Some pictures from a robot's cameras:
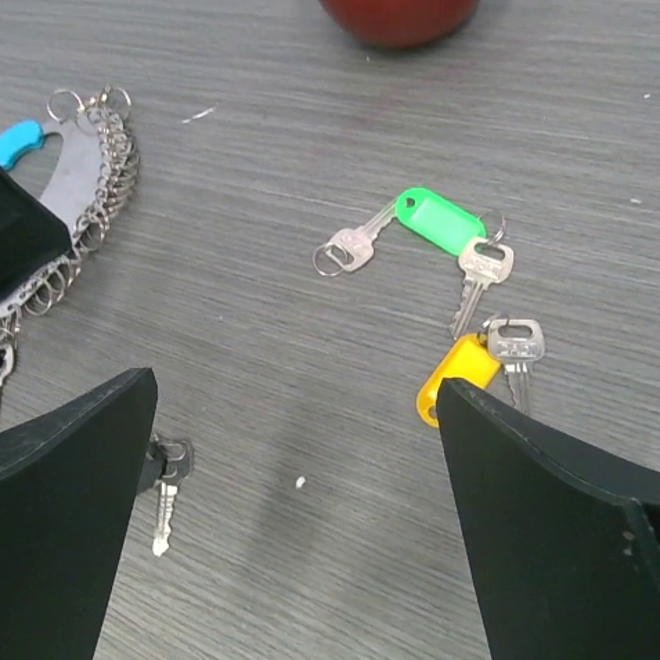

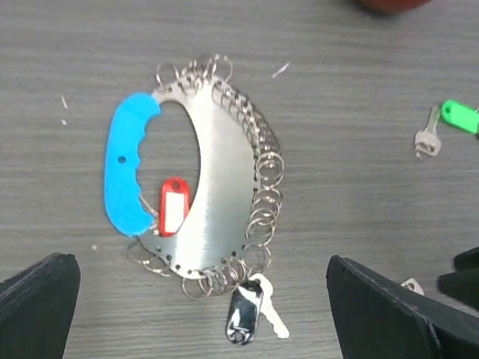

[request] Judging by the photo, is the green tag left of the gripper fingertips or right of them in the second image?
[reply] Right.
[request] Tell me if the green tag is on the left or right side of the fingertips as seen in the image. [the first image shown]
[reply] Right.
